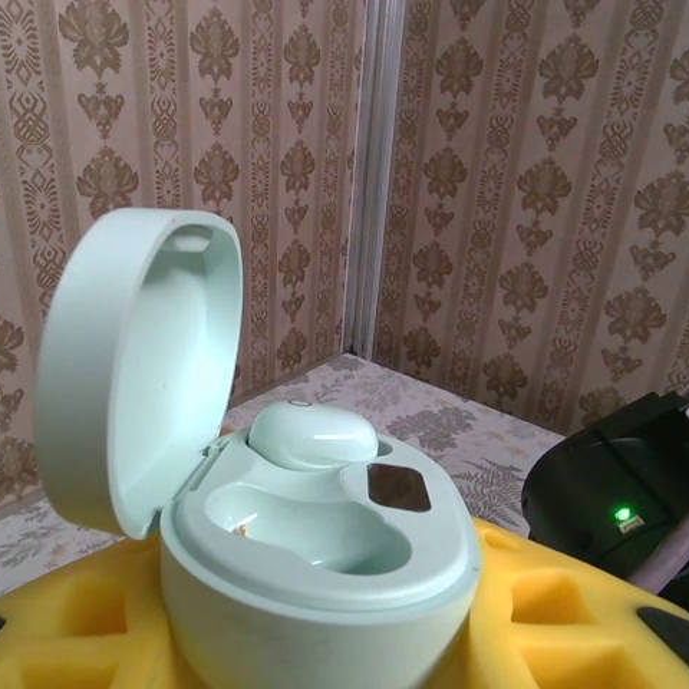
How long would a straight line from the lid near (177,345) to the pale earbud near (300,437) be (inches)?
1.0 in
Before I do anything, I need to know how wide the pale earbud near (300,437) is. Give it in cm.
1.1 cm
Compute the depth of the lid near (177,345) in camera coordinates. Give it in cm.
9.3 cm
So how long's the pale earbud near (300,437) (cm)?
2.1 cm
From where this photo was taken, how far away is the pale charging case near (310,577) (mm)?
54 mm
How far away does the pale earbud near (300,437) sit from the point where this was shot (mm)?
85 mm
